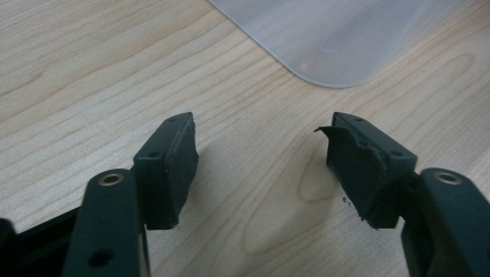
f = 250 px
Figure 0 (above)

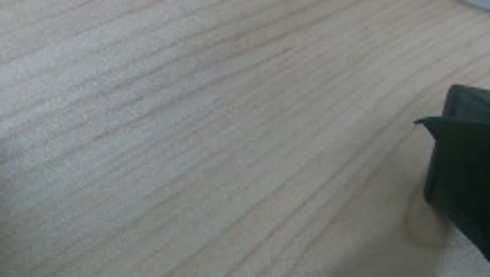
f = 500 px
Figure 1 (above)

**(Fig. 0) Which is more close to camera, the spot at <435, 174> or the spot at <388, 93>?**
The spot at <435, 174>.

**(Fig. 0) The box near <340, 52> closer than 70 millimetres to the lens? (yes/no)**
no

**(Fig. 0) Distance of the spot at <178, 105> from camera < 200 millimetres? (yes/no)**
yes

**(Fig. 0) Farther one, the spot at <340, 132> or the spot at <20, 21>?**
The spot at <20, 21> is further away.

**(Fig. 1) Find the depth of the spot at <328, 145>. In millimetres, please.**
Its depth is about 107 millimetres.

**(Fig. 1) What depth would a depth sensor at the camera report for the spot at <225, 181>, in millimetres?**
Looks like 100 millimetres.

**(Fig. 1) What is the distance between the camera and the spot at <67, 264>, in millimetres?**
The depth is 89 millimetres.

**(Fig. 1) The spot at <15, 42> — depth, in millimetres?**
I'd estimate 101 millimetres.

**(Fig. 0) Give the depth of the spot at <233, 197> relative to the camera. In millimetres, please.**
That's 102 millimetres.

